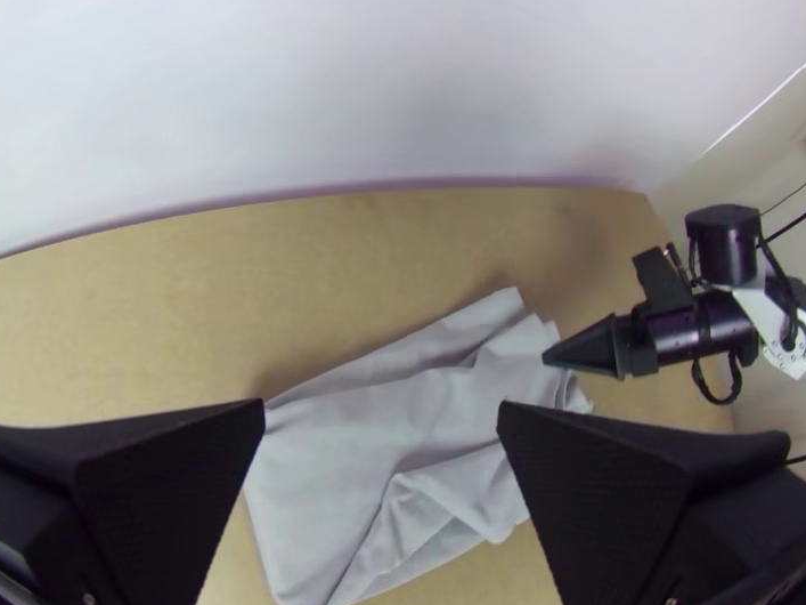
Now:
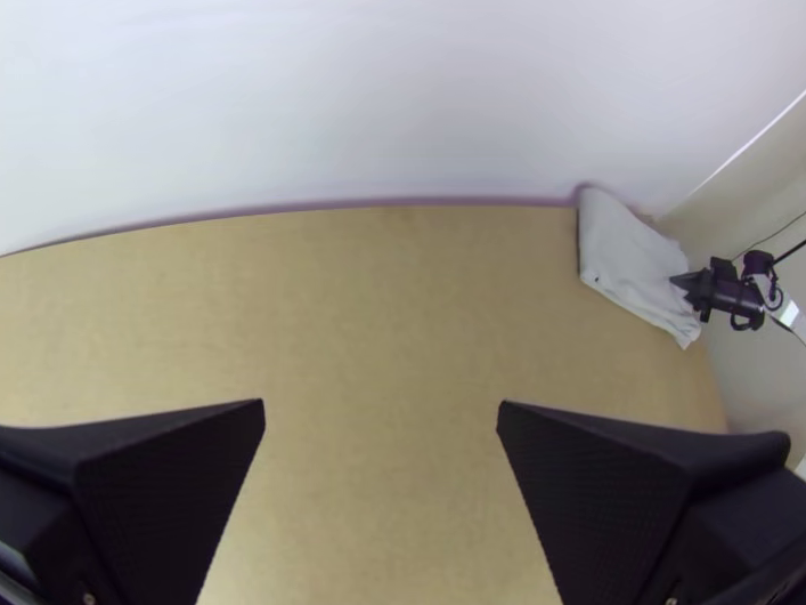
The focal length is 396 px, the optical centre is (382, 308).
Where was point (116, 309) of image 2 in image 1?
[47, 334]
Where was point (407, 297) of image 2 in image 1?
[373, 300]
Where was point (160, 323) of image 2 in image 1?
[91, 348]
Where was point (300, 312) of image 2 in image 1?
[247, 326]
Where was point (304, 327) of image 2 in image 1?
[252, 343]
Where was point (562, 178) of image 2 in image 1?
[545, 157]
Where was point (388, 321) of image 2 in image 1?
[351, 330]
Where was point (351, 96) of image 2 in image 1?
[293, 64]
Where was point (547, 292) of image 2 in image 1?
[535, 285]
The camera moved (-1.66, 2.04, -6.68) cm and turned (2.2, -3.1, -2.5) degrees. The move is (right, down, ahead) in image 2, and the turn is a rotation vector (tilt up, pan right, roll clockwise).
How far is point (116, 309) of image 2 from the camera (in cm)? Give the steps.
In image 1: (47, 334)
Lens distortion: too large to triangulate
Estimated depth ≈ 34.9 cm
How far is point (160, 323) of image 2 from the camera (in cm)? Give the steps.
In image 1: (91, 348)
Lens distortion: too large to triangulate
Estimated depth ≈ 35.9 cm
